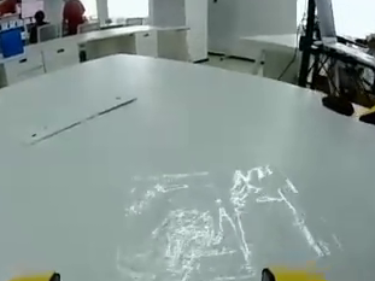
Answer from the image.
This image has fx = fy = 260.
farther object (point column 165, row 190 | point column 210, row 81):
Point column 210, row 81.
far object point column 29, row 254 vs point column 169, row 209:
Point column 169, row 209.
depth to point column 1, row 224:
24.3 cm.
camera depth of point column 95, row 70:
93.2 cm.
camera range to point column 47, row 80:
85.2 cm.
measured distance point column 29, row 254 to point column 47, row 80:
81.7 cm.
